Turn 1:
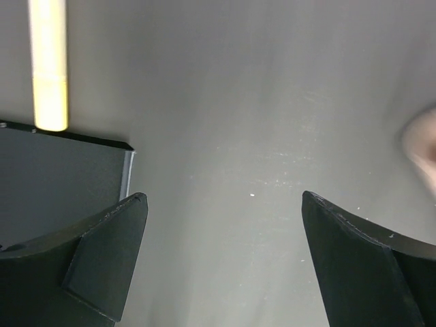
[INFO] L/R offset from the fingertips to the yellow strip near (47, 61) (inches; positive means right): -5.3
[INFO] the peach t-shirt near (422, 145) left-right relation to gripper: right
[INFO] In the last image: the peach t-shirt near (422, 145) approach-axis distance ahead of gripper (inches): 4.7
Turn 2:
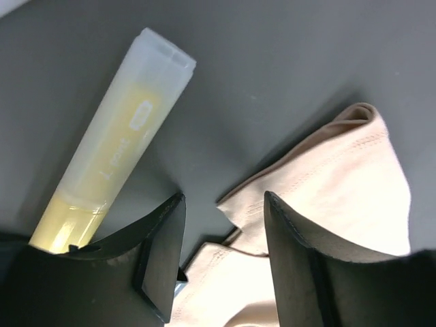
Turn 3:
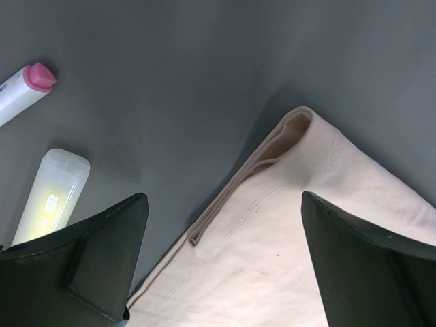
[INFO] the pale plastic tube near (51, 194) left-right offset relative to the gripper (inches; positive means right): -3.6
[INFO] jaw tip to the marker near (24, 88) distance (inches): 4.2
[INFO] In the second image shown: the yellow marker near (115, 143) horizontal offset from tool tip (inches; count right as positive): -1.6
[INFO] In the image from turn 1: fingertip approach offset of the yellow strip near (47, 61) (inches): 4.2
